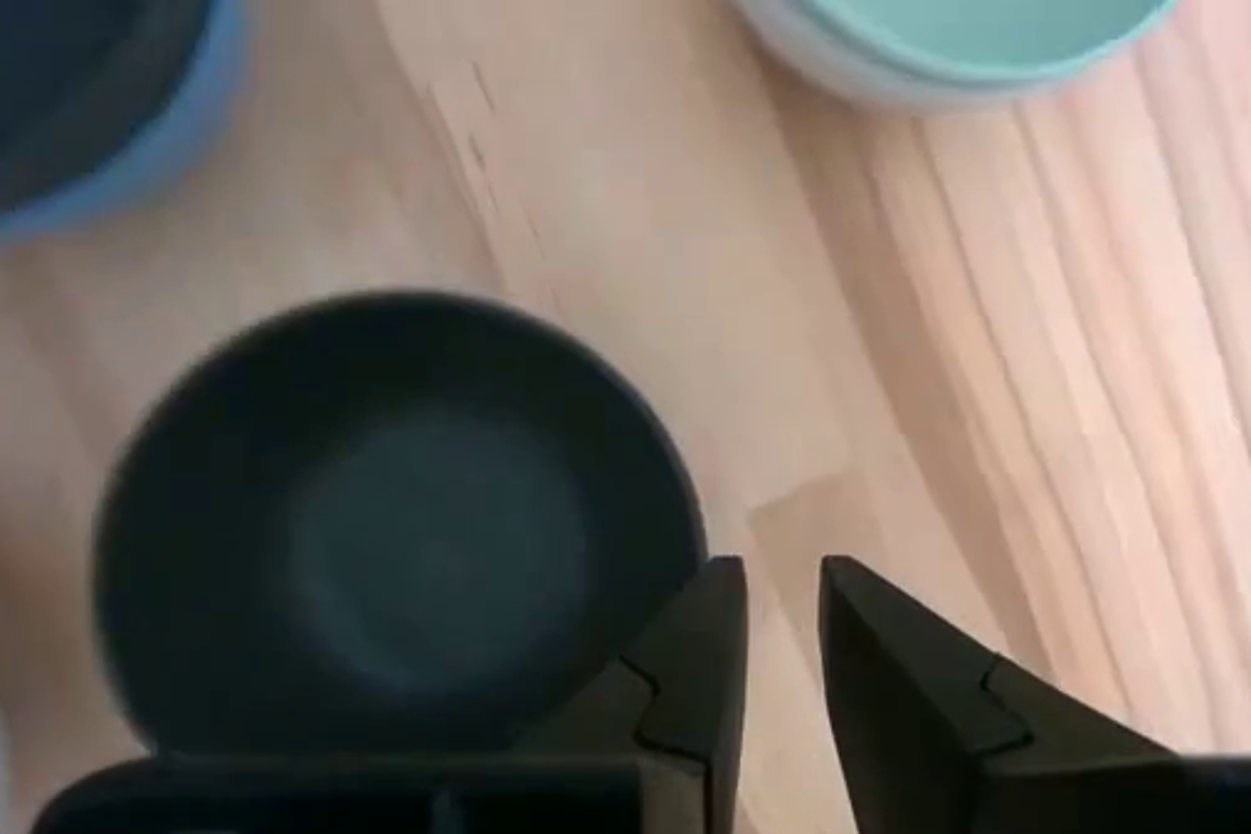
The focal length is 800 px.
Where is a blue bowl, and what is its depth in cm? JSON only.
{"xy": [144, 159], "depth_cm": 19.4}
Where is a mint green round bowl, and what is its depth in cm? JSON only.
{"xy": [961, 40], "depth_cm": 23.6}
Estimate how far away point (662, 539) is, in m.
0.231
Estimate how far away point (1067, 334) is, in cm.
31.5
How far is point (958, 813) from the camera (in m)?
0.063
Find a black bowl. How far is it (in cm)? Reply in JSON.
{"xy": [403, 539], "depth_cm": 25.5}
